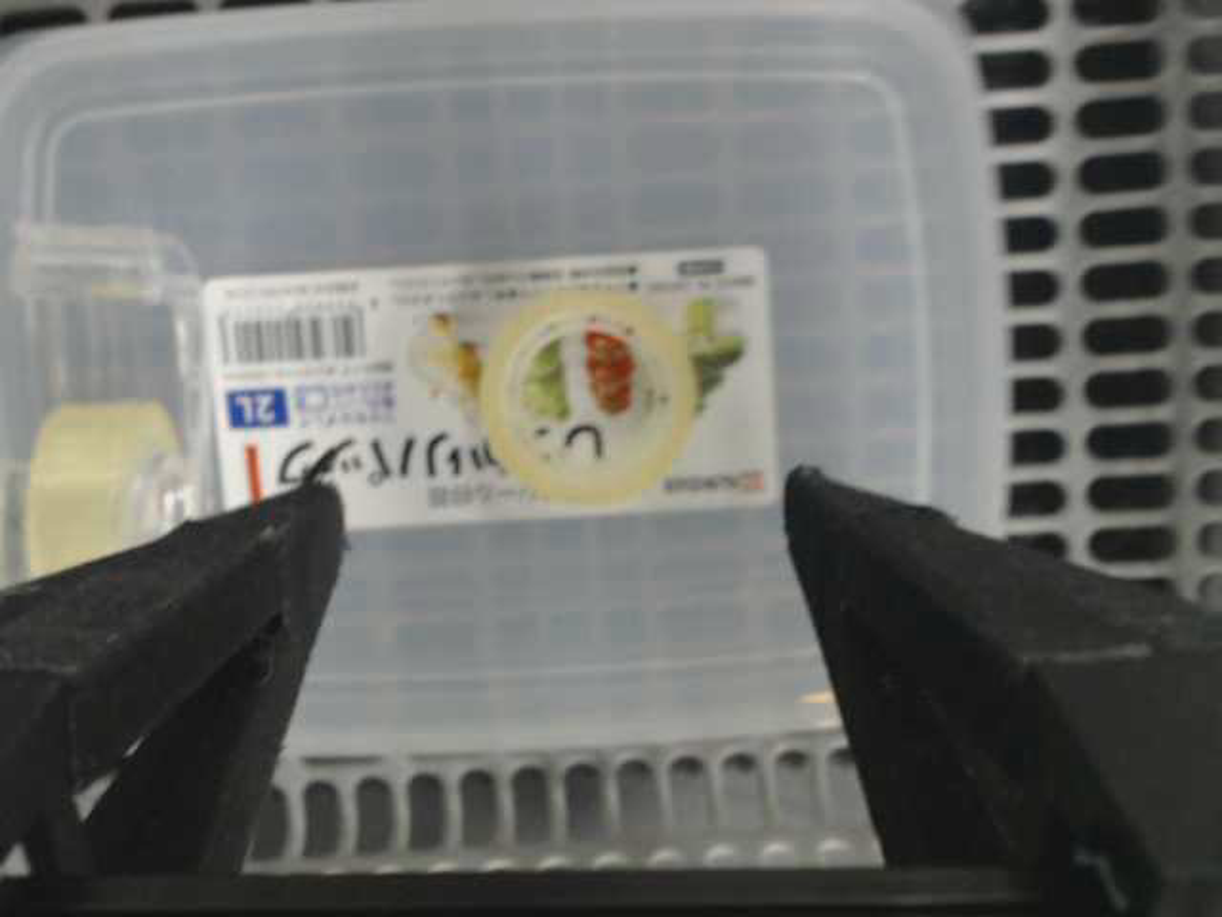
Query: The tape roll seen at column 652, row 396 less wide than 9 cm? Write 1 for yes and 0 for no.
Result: 1
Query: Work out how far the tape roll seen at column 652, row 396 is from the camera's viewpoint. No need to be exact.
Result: 25 cm
